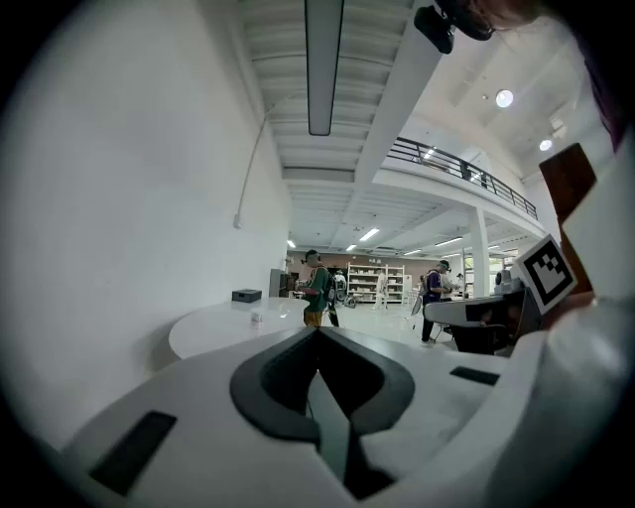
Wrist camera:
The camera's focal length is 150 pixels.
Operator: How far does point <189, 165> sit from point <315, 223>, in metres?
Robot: 3.547 m
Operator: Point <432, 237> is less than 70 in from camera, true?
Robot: nope
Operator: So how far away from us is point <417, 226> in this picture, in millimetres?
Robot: 3307 mm
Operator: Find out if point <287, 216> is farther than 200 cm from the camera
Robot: yep
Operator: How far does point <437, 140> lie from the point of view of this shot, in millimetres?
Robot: 1932 mm
